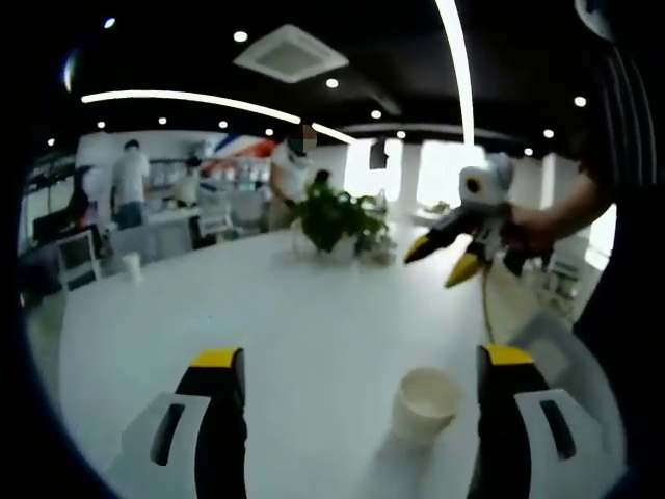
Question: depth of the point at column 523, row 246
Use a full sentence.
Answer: The point at column 523, row 246 has a depth from the camera of 0.265 m.

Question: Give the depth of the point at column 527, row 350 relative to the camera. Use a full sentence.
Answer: The range from the camera to the point at column 527, row 350 is 0.278 m.

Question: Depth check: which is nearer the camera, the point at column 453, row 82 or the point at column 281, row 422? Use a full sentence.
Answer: Comparing how far the point at column 453, row 82 and the point at column 281, row 422 are from the camera, the nearer is the point at column 281, row 422.

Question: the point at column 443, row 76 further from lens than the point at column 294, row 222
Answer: Yes.

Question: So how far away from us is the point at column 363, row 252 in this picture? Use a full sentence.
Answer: Measured from the camera, the point at column 363, row 252 is 0.930 m away.

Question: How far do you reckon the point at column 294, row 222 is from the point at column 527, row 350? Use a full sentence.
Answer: Between the point at column 294, row 222 and the point at column 527, row 350, the distance is 0.873 m.

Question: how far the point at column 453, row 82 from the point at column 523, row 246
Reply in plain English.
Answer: Straight-line distance, the point at column 453, row 82 to the point at column 523, row 246: 3.511 m.

